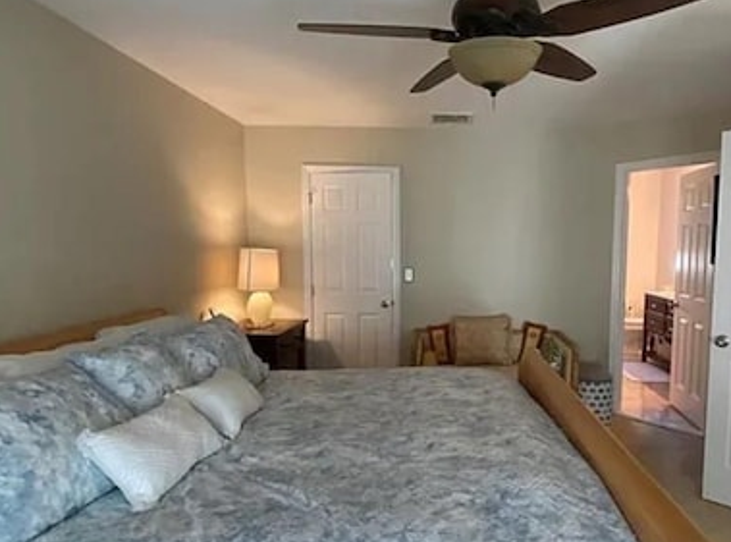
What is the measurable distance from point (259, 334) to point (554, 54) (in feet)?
9.84

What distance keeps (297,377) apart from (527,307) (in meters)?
2.83

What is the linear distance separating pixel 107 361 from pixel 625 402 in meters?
4.81

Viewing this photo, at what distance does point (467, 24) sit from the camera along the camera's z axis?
1.97 m

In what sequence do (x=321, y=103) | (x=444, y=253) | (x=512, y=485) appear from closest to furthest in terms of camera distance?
(x=512, y=485) < (x=321, y=103) < (x=444, y=253)

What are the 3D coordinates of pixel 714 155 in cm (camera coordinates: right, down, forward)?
(252, -83, 430)

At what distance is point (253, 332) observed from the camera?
465 cm

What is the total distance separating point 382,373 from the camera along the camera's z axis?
3182 millimetres

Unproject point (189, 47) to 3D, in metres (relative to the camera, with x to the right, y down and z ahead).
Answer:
(-0.90, -1.16, 3.40)

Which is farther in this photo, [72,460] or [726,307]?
[726,307]

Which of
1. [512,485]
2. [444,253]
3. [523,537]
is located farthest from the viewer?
[444,253]

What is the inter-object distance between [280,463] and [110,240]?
6.26ft

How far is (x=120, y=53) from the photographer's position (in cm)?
350

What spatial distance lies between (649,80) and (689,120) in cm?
102

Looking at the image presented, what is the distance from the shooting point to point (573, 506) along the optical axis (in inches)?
60.8

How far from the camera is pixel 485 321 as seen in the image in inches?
202

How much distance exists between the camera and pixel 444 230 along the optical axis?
5433mm

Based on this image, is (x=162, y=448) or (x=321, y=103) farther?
(x=321, y=103)

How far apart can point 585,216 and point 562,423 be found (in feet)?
10.7

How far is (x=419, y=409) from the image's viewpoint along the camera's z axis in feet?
8.15

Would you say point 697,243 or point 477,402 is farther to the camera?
point 697,243

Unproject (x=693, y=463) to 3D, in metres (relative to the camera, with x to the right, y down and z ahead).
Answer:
(2.22, 1.31, 3.97)

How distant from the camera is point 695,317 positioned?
495cm
